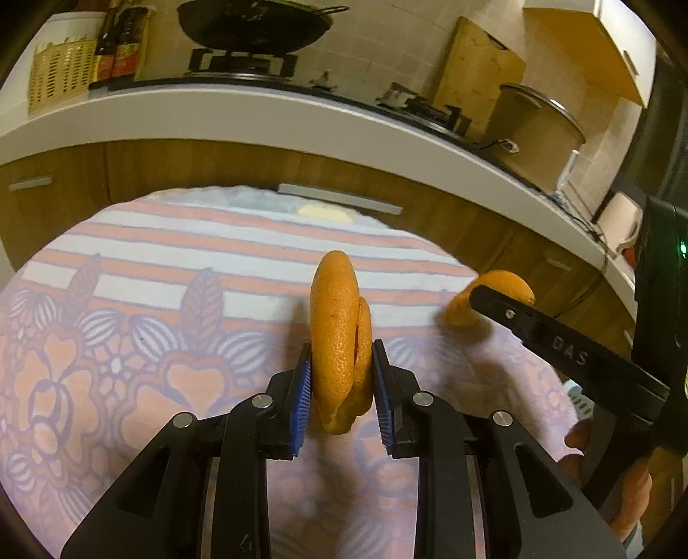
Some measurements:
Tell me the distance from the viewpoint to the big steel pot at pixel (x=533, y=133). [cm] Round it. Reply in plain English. Estimated at 41 centimeters.
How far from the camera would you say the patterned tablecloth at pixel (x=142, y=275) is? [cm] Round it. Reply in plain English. Somewhere near 14 centimeters.
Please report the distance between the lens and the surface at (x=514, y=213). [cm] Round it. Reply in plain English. 32 centimeters, roughly.
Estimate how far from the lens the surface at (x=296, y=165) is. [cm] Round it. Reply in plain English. Roughly 25 centimeters from the viewpoint.
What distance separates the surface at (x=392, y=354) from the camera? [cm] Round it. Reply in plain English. About 17 centimeters from the camera.
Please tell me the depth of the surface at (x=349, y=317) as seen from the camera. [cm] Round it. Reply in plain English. About 11 centimeters from the camera.
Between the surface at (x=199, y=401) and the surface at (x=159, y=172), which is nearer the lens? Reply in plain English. The surface at (x=199, y=401) is nearer the lens.
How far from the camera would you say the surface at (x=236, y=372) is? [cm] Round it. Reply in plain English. Depth: 13 centimeters.
